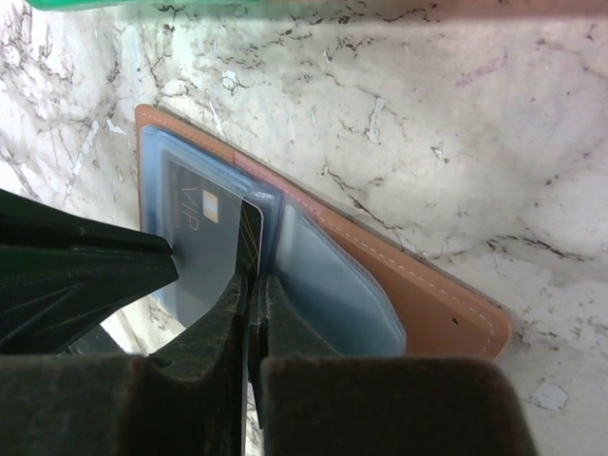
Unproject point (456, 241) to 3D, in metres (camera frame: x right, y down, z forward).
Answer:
(0.038, 0.003, 0.105)

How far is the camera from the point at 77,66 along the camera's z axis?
8.40 inches

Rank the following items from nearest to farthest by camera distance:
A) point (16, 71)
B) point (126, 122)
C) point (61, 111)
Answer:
1. point (126, 122)
2. point (61, 111)
3. point (16, 71)

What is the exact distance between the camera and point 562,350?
0.097m

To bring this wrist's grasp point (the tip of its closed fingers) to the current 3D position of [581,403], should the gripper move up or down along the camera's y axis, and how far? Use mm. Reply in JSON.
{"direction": "down", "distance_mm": 21}

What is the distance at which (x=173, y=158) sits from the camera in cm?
16.1

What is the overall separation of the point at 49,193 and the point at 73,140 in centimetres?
8.7

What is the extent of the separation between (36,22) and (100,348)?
24.6 cm

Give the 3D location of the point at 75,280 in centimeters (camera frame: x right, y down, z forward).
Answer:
(-8.3, 1.9, 14.3)

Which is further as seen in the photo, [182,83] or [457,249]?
[182,83]

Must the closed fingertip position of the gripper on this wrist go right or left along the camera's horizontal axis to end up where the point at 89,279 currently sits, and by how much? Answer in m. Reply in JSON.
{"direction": "left", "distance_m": 0.062}

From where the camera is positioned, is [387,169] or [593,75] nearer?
[593,75]

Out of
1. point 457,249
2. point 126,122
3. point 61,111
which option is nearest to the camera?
point 457,249

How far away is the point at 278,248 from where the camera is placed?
14.2 centimetres

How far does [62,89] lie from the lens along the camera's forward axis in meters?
0.235

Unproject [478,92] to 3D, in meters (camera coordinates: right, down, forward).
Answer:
(0.038, -0.029, 0.092)

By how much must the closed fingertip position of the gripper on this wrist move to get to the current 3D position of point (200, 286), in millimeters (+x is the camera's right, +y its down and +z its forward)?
(-27, 6, 25)

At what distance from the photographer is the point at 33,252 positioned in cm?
13.1

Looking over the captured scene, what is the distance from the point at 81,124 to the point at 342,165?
0.605ft

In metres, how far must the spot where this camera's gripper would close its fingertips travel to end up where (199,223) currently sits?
0.035

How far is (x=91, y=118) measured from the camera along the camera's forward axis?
220mm

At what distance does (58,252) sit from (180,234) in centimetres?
4.8

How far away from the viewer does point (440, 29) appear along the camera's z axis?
0.306ft

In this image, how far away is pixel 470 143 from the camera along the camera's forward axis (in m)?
0.096

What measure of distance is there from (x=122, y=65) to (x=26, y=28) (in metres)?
0.120

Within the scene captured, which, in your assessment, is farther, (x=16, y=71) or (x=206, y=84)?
(x=16, y=71)

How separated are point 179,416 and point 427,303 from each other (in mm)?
85
